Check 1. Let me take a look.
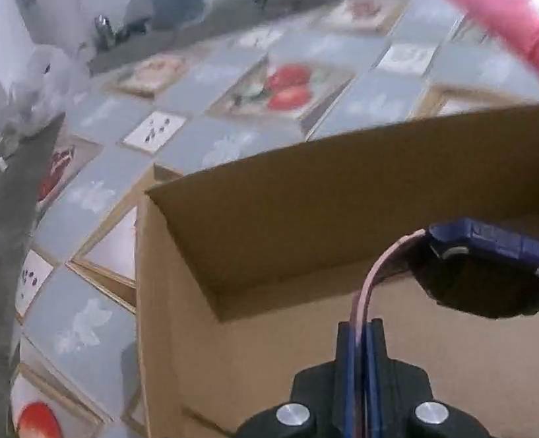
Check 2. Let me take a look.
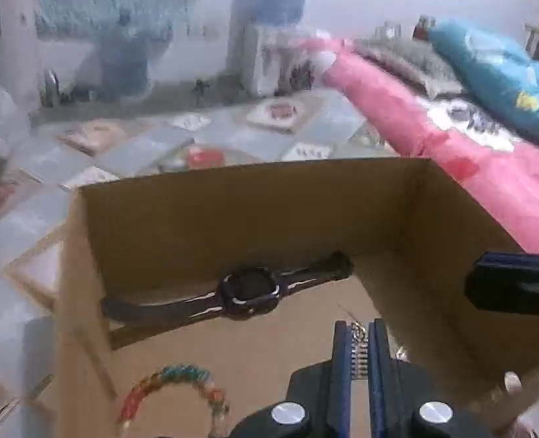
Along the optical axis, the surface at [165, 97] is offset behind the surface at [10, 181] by 1.475m.
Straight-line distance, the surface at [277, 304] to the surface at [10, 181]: 0.395m.
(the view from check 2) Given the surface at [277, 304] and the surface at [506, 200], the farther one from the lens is the surface at [506, 200].
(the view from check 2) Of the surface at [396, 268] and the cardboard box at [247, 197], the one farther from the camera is the surface at [396, 268].
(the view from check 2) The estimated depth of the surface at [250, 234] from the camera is 0.337m.
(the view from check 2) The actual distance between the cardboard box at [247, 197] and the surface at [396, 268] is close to 0.164m.
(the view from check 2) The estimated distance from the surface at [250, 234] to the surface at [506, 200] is 0.324m.
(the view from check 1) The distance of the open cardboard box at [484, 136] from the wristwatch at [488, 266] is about 0.114m.
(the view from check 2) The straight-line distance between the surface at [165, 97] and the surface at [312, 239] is 1.789m.
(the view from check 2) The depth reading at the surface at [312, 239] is 0.359m.
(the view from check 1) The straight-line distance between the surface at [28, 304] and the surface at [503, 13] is 0.634m.
